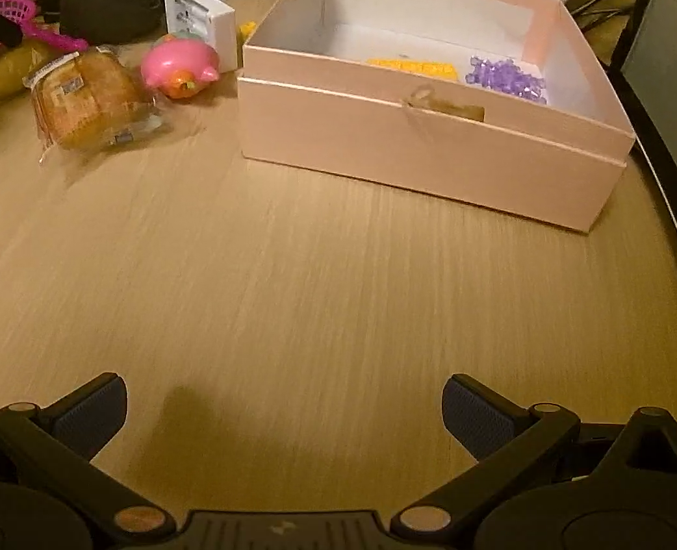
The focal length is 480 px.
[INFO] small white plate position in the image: not visible
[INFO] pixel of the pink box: (433, 149)
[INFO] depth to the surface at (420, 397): 18.4 centimeters
